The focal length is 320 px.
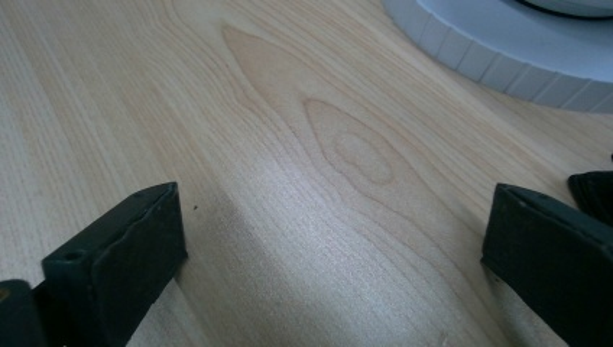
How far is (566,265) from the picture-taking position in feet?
0.20

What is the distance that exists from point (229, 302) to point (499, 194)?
77 millimetres

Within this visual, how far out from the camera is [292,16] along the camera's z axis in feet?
0.47

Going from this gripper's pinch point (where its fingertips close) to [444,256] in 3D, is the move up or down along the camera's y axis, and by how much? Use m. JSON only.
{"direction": "down", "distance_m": 0.019}

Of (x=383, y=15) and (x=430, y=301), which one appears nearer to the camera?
(x=430, y=301)

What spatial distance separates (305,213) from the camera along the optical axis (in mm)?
101

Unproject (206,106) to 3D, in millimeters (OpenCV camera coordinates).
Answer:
(-38, -26, 120)

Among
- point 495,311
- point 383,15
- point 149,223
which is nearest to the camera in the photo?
point 149,223

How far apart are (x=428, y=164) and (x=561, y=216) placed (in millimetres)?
48

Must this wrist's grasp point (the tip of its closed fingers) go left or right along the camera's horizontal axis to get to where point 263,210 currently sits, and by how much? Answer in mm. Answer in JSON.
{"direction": "left", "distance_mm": 22}

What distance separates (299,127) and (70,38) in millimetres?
113

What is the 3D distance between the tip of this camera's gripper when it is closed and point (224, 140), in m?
0.04

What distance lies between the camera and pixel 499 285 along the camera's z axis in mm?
91

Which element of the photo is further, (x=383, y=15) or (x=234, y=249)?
(x=383, y=15)

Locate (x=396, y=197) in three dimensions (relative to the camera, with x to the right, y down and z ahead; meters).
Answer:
(0.030, 0.008, 0.103)

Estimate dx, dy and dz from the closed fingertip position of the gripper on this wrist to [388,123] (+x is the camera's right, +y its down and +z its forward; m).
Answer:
(0.022, -0.025, 0.004)

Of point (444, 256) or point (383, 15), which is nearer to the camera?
point (444, 256)

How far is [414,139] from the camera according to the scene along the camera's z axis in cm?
11.4

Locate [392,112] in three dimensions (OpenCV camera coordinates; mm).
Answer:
(33, -23, 119)

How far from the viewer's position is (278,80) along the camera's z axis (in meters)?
0.13

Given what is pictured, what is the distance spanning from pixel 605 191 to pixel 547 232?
0.181 feet

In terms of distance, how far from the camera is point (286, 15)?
144 mm

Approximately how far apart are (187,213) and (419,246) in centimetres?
7.4

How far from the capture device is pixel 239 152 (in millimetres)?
111

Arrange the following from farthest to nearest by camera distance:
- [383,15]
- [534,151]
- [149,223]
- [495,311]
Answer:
[383,15] → [534,151] → [495,311] → [149,223]

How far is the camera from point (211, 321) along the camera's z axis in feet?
0.28

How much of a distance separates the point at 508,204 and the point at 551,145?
0.06 meters
